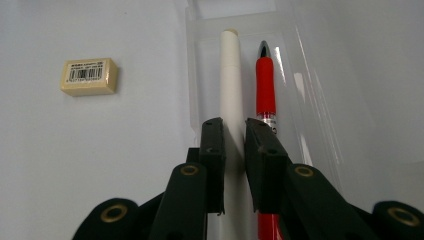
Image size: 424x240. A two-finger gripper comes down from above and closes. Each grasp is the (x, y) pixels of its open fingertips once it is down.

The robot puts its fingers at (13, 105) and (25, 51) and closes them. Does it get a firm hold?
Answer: No

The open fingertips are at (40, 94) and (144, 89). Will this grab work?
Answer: Yes

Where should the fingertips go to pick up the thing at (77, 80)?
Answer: [[90, 109], [96, 54]]

